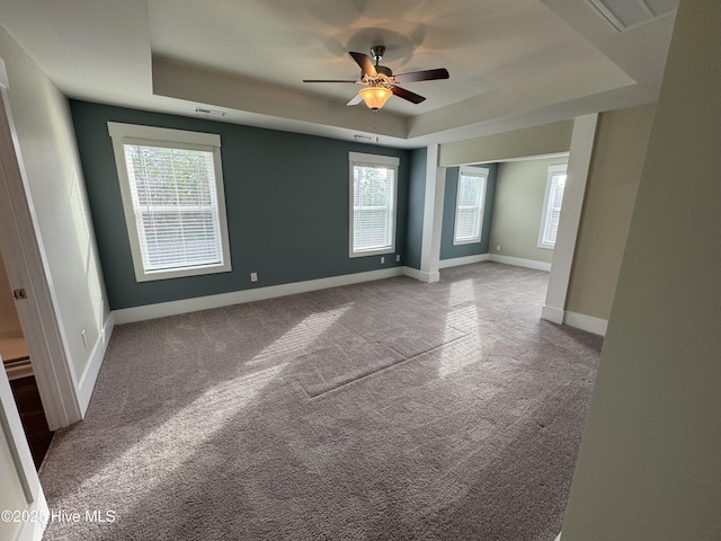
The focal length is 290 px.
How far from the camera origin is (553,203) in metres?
5.97

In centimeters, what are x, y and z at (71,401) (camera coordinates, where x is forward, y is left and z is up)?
(186, 186, -85)

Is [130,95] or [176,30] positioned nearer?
[176,30]

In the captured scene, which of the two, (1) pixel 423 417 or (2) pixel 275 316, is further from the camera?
(2) pixel 275 316

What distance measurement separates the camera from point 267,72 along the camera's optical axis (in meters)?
2.82

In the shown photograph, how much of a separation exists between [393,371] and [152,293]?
303 cm

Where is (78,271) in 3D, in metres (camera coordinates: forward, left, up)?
(2.36, 2.30, 0.00)

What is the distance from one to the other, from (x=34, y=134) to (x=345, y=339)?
2.80 m

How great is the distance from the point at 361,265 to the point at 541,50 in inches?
144

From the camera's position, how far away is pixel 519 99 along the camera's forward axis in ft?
9.56

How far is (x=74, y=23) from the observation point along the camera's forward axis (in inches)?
61.7

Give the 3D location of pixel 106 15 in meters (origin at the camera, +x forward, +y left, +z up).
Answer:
(1.51, 1.33, 1.33)

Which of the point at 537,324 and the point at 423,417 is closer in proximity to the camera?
the point at 423,417

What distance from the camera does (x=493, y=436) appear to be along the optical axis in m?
1.82

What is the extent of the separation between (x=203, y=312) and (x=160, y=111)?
7.77 ft

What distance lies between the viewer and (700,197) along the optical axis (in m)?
0.64

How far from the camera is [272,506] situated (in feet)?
4.57

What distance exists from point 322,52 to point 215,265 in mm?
2756

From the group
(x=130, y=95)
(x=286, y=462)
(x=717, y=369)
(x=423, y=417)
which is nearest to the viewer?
(x=717, y=369)

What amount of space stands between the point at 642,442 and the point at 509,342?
243cm

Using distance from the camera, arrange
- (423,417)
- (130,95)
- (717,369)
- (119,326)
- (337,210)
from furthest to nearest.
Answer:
(337,210), (119,326), (130,95), (423,417), (717,369)

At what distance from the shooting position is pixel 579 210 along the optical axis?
10.6ft

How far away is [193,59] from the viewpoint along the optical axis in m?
2.56
